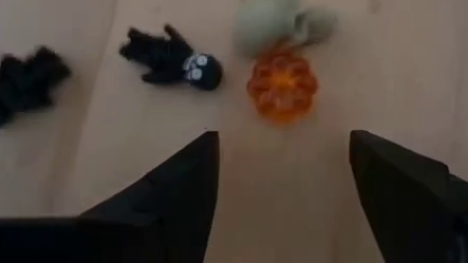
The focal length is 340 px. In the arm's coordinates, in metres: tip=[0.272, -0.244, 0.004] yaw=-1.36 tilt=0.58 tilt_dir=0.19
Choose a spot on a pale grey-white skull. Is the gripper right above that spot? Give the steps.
Pale grey-white skull: at (279, 21)
Spot straight below the gripper: (288, 148)
Offset right in the picture ≈ -0.005 m
Offset up in the picture ≈ 0.040 m
Picture right, in the arm's axes = (cos(yaw), sin(yaw)) = (cos(-1.36), sin(-1.36)) = (0.209, -0.978)
Picture up, in the arm's axes = (-sin(yaw), cos(yaw)) = (0.978, 0.209)
Move = offset right × picture right + offset up × picture up = -0.005 × (0.209, -0.978) + 0.040 × (0.978, 0.209) = (0.038, 0.013) m
New position = tip + move = (0.272, -0.244) + (0.038, 0.013) = (0.310, -0.231) m
Length of the move = √(0.038² + 0.013²) = 0.040 m
Lined up (within 0.02 m)? 0.040 ≥ 0.02, so no
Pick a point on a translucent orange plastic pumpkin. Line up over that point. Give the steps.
Translucent orange plastic pumpkin: at (282, 87)
Spot straight below the gripper: (288, 148)
Offset right in the picture ≈ -0.003 m
Offset up in the picture ≈ 0.020 m
Picture right, in the arm's axes = (cos(yaw), sin(yaw)) = (cos(-1.36), sin(-1.36)) = (0.209, -0.978)
Picture up, in the arm's axes = (-sin(yaw), cos(yaw)) = (0.978, 0.209)
Move = offset right × picture right + offset up × picture up = -0.003 × (0.209, -0.978) + 0.020 × (0.978, 0.209) = (0.019, 0.007) m
New position = tip + move = (0.272, -0.244) + (0.019, 0.007) = (0.291, -0.237) m
Length of the move = √(0.019² + 0.007²) = 0.02025 m
Lined up before moving (within 0.02 m)? 0.02025 ≥ 0.02, so no
